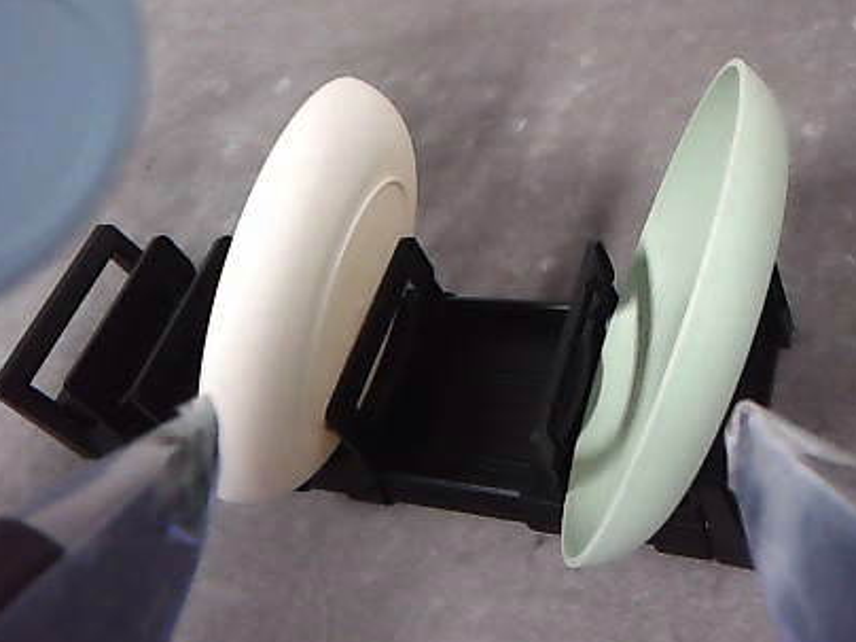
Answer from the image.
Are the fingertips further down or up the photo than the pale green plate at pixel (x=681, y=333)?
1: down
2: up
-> 1
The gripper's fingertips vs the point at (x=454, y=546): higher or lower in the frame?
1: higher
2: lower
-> 1
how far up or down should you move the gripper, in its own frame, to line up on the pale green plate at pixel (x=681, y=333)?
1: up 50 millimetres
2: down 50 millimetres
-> 2
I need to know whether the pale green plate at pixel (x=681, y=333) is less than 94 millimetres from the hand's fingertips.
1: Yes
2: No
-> 2
